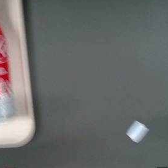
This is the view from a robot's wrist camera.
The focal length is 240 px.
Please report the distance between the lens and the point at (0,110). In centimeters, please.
35.5
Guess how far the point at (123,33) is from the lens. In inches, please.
14.0
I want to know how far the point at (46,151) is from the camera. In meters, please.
0.384
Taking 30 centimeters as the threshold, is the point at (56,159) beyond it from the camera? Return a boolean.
True
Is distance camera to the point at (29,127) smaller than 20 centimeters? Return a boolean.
False
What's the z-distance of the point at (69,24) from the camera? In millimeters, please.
357
